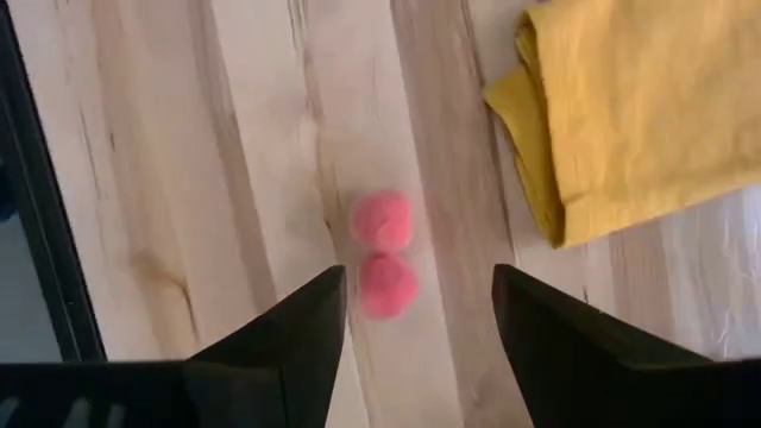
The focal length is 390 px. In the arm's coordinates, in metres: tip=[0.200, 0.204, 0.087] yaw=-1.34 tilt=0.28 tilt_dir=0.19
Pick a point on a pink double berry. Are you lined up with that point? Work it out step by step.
Pink double berry: at (382, 252)
Going straight down, the gripper lands at: (407, 239)
Offset right in the image ≈ -0.013 m
Offset up in the image ≈ -0.008 m
Image right, in the arm's axes = (cos(yaw), sin(yaw)) = (cos(-1.34), sin(-1.34)) = (0.229, -0.973)
Image up, in the arm's axes = (-sin(yaw), cos(yaw)) = (0.973, 0.229)
Move = offset right × image right + offset up × image up = -0.013 × (0.229, -0.973) + (-0.008) × (0.973, 0.229) = (-0.011, 0.011) m
Target = tip + move = (0.200, 0.204) + (-0.011, 0.011) = (0.189, 0.215) m
Distance to move = √((-0.011)² + 0.011²) = 0.016 m
Lined up (within 0.02 m)? 0.016 < 0.02, so yes
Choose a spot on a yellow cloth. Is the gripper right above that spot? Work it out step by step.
Yellow cloth: at (629, 107)
Going straight down, the gripper lands at: (407, 239)
Offset right in the image ≈ 0.116 m
Offset up in the image ≈ 0.067 m
Image right, in the arm's axes = (cos(yaw), sin(yaw)) = (cos(-1.34), sin(-1.34)) = (0.229, -0.973)
Image up, in the arm's axes = (-sin(yaw), cos(yaw)) = (0.973, 0.229)
Move = offset right × image right + offset up × image up = 0.116 × (0.229, -0.973) + 0.067 × (0.973, 0.229) = (0.092, -0.098) m
Target = tip + move = (0.200, 0.204) + (0.092, -0.098) = (0.292, 0.106) m
Distance to move = √(0.092² + (-0.098)²) = 0.134 m
Lined up (within 0.02 m)? 0.134 ≥ 0.02, so no
